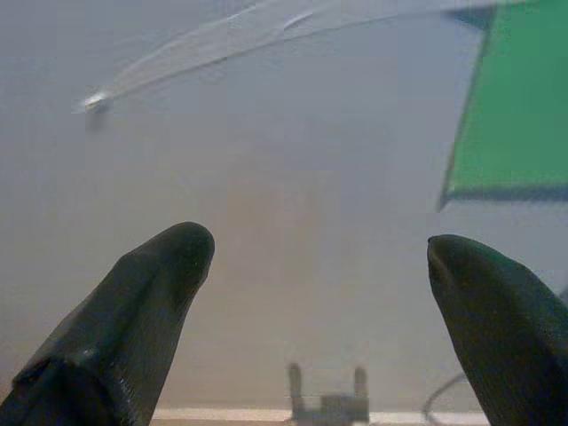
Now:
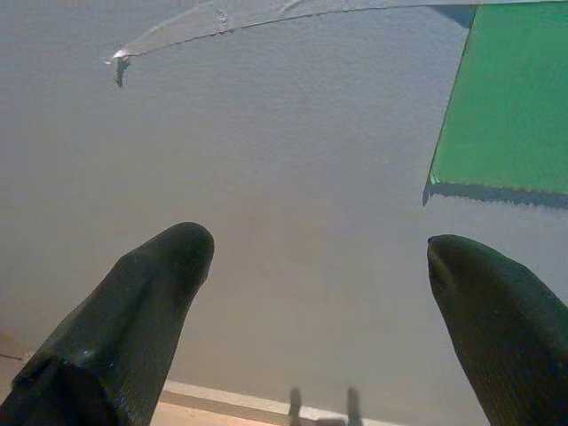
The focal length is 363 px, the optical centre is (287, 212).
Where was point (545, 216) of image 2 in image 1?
[562, 212]
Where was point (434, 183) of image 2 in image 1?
[450, 189]
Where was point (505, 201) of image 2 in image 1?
[522, 200]
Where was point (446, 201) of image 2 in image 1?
[463, 206]
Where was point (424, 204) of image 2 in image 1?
[441, 210]
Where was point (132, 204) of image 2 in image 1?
hidden
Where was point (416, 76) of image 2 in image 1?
[431, 83]
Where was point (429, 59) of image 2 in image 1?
[445, 66]
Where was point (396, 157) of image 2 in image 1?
[412, 166]
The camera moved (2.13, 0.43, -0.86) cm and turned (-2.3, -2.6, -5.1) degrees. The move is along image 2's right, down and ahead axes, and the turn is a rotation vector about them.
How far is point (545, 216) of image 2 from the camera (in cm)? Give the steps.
Same point in image 1: (562, 212)
Lens distortion: small
Corrected for the turn = (562, 212) rotated by (2.3, 2.6, 5.1) degrees = (588, 223)
Disparity in x = 588 − 545 = 43 px
Pixels from centre = 588 − 287 = 301 px
Depth = (focal length × move right − pixels from centre × move ahead) ÷ disparity = (363 × 2.13 − 301 × (-0.86)) ÷ 43 = (773.19 − (-258.86)) ÷ 43 = 1032.05 ÷ 43 = 24.0 cm
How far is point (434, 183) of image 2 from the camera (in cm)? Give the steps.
Same point in image 1: (450, 189)
Lens distortion: small
Corrected for the turn = (450, 189) rotated by (2.3, 2.6, 5.1) degrees = (473, 189)
Disparity in x = 473 − 434 = 39 px
Pixels from centre = 473 − 287 = 186 px
Depth = (focal length × move right − pixels from centre × move ahead) ÷ disparity = (363 × 2.13 − 186 × (-0.86)) ÷ 39 = (773.19 − (-159.96)) ÷ 39 = 933.15 ÷ 39 = 23.9 cm
